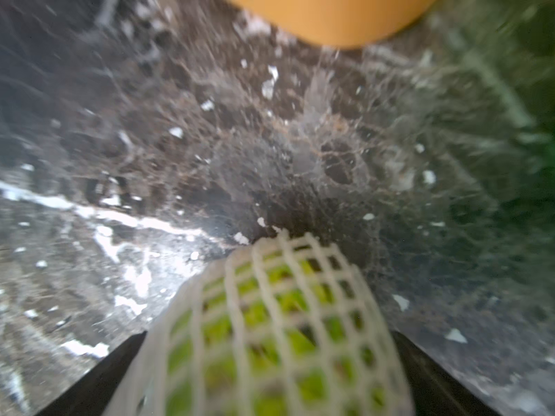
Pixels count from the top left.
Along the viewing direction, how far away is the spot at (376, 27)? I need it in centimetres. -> 8.6 cm.
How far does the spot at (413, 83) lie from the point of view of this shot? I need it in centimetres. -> 10.3 cm.
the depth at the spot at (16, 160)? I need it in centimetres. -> 12.4 cm.
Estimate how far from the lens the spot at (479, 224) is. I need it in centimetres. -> 10.7 cm.
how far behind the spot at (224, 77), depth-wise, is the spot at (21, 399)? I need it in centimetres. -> 3.3 cm.
